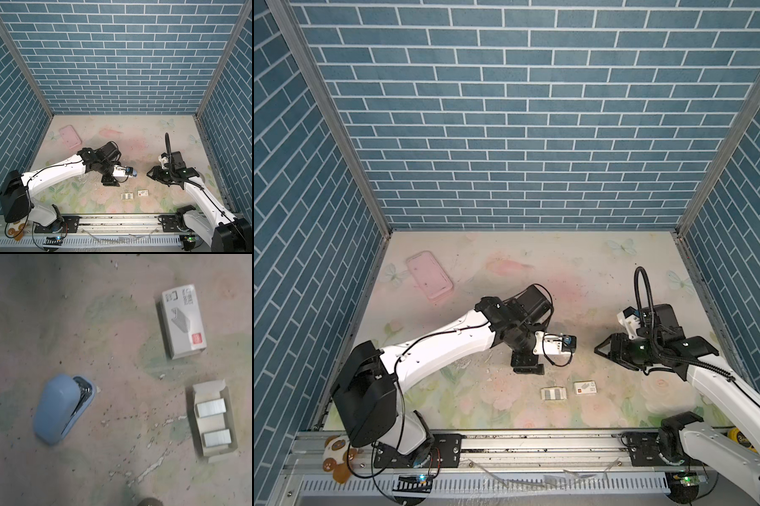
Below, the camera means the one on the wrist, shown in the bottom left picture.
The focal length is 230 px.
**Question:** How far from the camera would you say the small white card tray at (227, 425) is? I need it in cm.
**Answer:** About 21.3 centimetres

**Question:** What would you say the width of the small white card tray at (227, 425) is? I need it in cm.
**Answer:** About 3.4 centimetres

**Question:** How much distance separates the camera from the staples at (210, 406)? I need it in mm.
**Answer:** About 211 millimetres

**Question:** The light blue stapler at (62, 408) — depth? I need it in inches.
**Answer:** About 7.3 inches

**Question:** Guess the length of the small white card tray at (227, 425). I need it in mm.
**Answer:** About 62 millimetres

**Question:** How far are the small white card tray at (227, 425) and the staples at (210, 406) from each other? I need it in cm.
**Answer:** About 2.3 centimetres

